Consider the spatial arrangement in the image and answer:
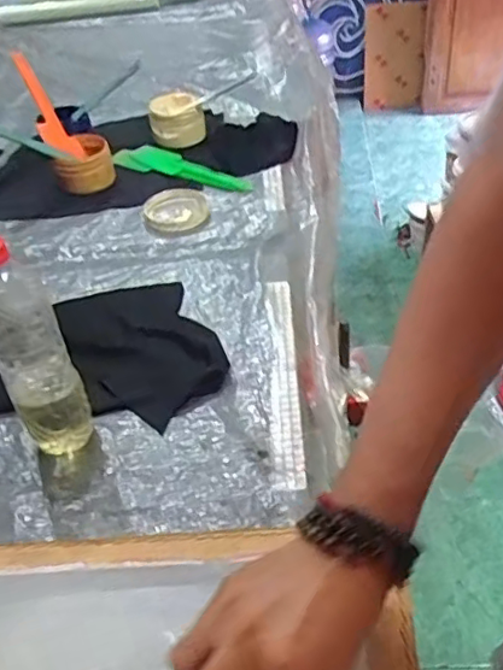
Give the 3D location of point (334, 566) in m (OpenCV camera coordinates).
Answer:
(0.047, 0.131, 0.378)

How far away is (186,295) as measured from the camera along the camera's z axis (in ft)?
2.864

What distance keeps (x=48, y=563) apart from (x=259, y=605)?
21.5 cm

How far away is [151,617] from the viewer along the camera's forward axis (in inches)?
18.12

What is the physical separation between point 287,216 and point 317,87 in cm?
39.4

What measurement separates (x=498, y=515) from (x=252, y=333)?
3.445 ft

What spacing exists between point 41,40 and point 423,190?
5.131ft

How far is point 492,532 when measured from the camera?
5.022 feet

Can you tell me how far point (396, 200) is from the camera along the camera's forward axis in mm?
2780

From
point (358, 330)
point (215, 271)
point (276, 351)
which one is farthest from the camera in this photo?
point (358, 330)

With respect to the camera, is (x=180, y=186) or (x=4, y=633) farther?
(x=180, y=186)

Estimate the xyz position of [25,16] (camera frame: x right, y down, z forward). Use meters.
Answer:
(-0.543, -0.767, 1.749)

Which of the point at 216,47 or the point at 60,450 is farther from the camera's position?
the point at 216,47

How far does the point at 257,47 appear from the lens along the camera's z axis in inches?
57.77

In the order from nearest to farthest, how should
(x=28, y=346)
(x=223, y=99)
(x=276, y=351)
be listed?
(x=28, y=346)
(x=276, y=351)
(x=223, y=99)

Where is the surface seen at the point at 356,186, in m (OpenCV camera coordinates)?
(0.418, -0.589, 2.761)

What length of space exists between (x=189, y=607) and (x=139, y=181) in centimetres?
81.1

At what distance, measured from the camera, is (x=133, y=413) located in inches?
28.15

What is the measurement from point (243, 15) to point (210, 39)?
0.474 feet

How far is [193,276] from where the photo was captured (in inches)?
35.63

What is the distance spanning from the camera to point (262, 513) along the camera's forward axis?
60.2cm

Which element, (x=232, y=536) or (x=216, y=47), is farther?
(x=216, y=47)

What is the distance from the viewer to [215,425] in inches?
27.30
